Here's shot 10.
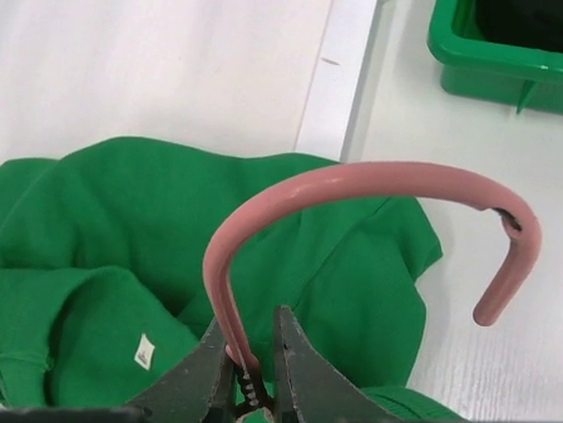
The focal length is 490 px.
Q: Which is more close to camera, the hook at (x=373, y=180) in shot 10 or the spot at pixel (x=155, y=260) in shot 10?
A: hook at (x=373, y=180) in shot 10
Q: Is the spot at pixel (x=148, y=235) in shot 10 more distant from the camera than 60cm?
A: nope
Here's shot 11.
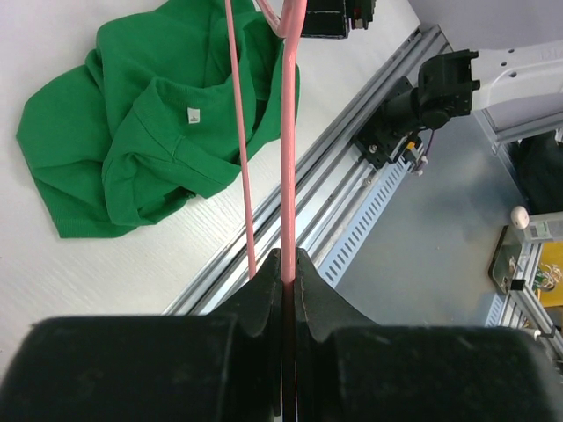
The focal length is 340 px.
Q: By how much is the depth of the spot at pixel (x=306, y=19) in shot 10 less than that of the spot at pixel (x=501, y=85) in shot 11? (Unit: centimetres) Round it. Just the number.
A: 7
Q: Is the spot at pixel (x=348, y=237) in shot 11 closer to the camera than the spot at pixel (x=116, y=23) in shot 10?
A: nope
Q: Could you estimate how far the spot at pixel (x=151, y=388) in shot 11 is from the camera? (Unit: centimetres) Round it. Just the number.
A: 3
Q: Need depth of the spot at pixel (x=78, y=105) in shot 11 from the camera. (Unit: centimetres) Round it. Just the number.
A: 30
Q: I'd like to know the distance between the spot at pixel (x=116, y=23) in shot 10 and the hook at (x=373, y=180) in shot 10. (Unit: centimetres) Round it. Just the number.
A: 37
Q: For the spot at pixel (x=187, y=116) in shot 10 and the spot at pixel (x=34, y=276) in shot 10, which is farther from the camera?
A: spot at pixel (x=187, y=116) in shot 10
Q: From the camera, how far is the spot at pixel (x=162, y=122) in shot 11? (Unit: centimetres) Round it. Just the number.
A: 29
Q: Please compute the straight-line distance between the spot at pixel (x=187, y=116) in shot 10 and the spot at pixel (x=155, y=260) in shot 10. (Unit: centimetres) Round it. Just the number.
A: 11
